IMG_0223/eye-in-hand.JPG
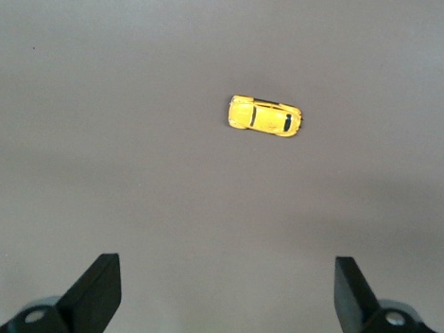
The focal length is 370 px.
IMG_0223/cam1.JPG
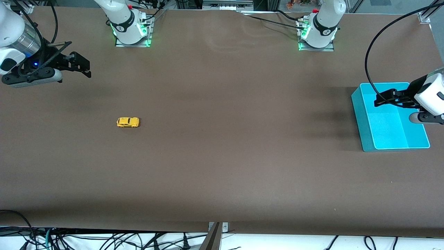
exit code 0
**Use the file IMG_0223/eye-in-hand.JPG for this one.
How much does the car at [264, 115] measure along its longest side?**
105 millimeters

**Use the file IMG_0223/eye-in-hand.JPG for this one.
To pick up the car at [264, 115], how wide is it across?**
43 millimeters

